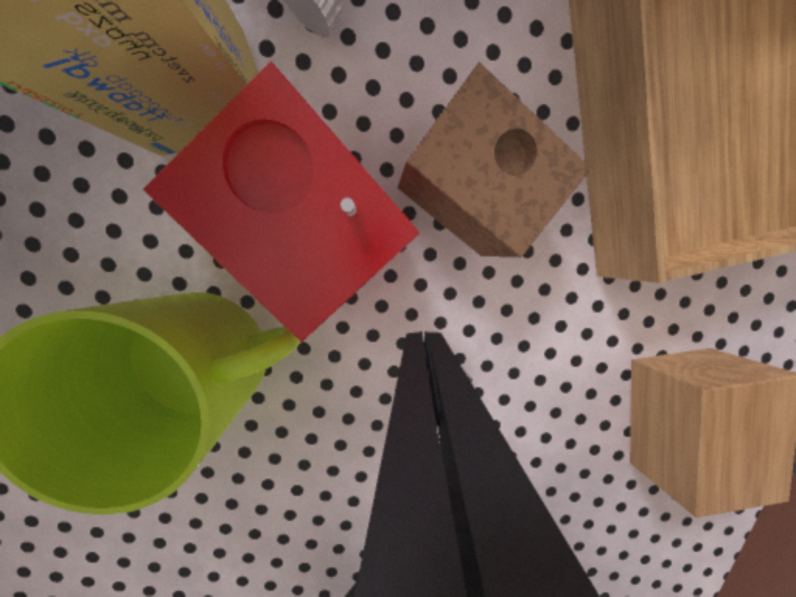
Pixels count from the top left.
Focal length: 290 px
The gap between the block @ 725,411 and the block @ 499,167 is 12.5 cm.
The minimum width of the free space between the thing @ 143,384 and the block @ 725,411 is 20.8 cm.
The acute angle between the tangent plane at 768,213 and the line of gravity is 90 deg.
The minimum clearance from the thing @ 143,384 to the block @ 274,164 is 1.3 cm.
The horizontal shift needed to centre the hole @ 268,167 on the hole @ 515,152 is 9.4 cm.
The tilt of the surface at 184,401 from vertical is 90 deg.
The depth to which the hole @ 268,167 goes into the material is 0.3 cm.
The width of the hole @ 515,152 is 1.8 cm.
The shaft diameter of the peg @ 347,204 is 0.4 cm.
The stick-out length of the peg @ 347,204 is 1.1 cm.
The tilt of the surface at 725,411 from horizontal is 0 deg.
